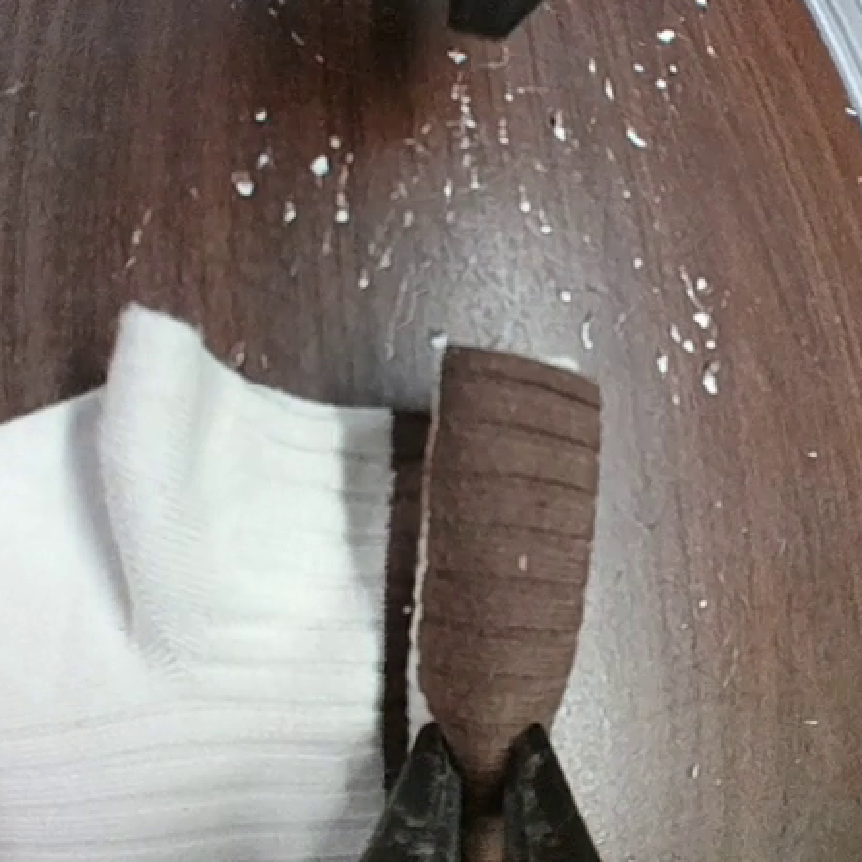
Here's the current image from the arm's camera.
> Is the cream sock at (x=111, y=599) on the gripper's right or left side?
Left.
> I'd like the distance from the camera to the cream sock at (x=111, y=599). No need to be exact. Write numbers in words.
Three inches.
